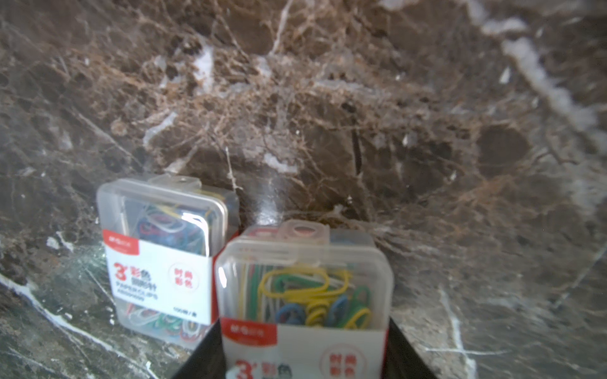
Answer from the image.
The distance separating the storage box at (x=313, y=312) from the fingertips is 4.0 cm.
